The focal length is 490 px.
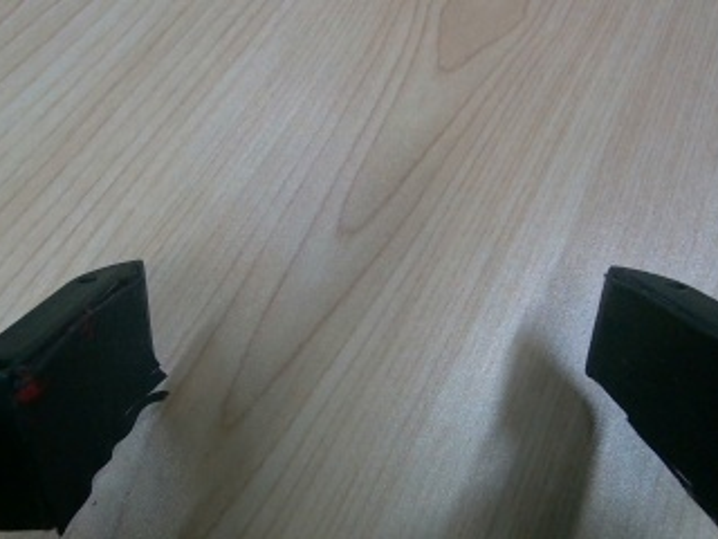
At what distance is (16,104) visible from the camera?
0.128 m

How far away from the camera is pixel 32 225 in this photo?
11.4cm

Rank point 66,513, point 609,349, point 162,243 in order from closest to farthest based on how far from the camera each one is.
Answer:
1. point 66,513
2. point 609,349
3. point 162,243

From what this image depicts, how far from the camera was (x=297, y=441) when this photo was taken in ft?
0.317

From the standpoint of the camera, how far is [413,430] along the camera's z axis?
0.099m

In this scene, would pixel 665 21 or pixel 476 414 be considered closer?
pixel 476 414

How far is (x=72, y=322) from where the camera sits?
2.54 inches

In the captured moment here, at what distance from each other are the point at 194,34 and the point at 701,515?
0.553 feet

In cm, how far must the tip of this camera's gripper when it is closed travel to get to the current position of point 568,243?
5.0

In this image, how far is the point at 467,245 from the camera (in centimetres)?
11.7

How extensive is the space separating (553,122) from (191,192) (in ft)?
0.315

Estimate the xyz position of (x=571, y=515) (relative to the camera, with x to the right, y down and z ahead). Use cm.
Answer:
(4.0, 4.6, 9.4)

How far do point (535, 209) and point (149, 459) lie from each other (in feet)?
0.338

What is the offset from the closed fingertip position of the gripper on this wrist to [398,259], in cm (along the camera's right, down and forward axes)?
(0.7, -1.0, 0.0)

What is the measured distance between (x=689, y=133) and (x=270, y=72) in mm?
114

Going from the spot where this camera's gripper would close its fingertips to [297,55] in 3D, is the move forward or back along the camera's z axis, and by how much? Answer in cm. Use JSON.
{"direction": "forward", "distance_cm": 2.5}

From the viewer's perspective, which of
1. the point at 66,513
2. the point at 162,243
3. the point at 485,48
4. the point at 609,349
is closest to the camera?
the point at 66,513

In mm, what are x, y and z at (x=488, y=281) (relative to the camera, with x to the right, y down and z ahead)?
(29, 3, 113)

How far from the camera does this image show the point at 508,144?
129mm

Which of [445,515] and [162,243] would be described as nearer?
[445,515]

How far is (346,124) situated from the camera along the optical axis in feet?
0.425

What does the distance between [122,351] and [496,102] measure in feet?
0.368

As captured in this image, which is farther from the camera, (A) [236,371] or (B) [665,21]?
(B) [665,21]

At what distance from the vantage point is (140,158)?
0.402ft

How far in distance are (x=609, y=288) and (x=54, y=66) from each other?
0.153 metres

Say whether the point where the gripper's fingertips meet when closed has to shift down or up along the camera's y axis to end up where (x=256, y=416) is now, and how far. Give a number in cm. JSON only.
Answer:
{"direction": "down", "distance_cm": 2.2}

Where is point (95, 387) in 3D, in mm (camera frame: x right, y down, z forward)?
(-39, 17, 68)
